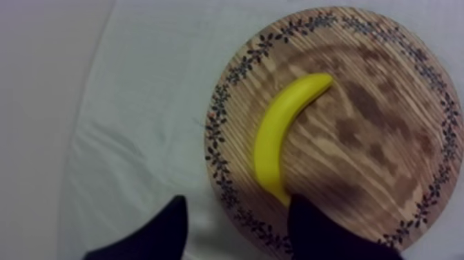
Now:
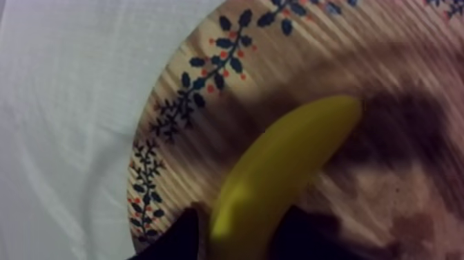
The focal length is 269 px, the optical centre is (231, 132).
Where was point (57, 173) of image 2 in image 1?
[153, 112]
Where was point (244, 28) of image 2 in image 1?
[269, 40]
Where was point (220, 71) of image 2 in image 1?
[259, 56]
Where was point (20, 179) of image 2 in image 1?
[111, 123]
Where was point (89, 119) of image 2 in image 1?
[187, 78]
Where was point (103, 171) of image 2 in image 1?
[190, 106]
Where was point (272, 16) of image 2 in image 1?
[280, 36]
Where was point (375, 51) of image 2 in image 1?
[321, 48]
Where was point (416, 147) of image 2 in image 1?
[341, 86]
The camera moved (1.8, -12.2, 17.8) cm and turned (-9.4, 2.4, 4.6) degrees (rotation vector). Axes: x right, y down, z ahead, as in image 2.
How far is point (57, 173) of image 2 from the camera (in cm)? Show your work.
Match in image 1: (153, 112)
Lens distortion: too large to triangulate
Depth ≈ 20.5 cm
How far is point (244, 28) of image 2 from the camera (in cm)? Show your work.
Match in image 1: (269, 40)
Lens distortion: too large to triangulate
Depth ≈ 12.9 cm
